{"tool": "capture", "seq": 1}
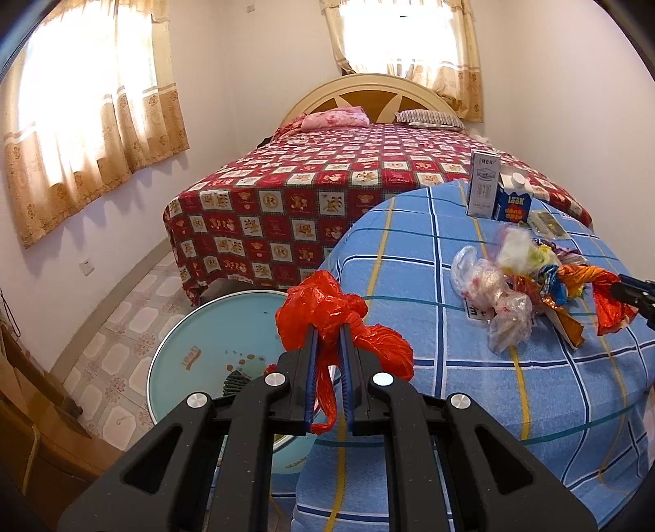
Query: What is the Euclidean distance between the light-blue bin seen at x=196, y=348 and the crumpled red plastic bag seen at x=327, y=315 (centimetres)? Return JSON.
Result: {"answer_cm": 27.6}
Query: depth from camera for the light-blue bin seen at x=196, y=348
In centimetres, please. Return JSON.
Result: {"answer_cm": 30.7}
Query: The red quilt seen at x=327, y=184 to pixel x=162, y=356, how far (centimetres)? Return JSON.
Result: {"answer_cm": 61.4}
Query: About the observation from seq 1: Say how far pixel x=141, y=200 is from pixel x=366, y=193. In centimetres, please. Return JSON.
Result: {"answer_cm": 164.3}
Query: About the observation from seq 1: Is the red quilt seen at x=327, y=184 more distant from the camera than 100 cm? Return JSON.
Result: {"answer": false}
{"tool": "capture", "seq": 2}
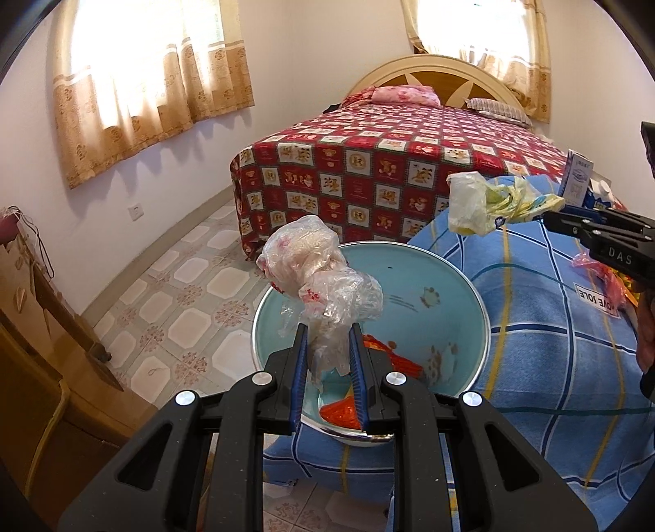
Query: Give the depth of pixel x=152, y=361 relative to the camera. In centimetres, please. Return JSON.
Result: {"answer_cm": 82.8}
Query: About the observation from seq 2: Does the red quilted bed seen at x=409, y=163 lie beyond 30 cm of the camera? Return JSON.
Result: {"answer": true}
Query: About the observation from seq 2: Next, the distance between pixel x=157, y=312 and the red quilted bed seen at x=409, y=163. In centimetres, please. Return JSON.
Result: {"answer_cm": 126.1}
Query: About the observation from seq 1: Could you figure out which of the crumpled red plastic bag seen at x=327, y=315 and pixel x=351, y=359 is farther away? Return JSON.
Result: {"answer": "crumpled red plastic bag seen at x=327, y=315"}
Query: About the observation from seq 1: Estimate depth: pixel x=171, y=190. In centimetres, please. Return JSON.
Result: {"answer_cm": 171.0}
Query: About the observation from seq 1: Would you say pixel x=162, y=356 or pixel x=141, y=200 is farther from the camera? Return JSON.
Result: {"answer": "pixel x=141, y=200"}
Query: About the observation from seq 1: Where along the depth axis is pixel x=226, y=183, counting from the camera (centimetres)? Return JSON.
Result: {"answer_cm": 81.6}
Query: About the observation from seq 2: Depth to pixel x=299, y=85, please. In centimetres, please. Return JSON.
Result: {"answer_cm": 227.0}
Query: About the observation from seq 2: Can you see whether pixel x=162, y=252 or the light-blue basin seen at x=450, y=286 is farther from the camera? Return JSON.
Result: {"answer": "pixel x=162, y=252"}
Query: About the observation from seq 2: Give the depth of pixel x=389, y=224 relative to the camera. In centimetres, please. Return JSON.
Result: {"answer_cm": 82.9}
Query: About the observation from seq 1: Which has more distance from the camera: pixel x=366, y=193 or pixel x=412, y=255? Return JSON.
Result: {"answer": "pixel x=366, y=193"}
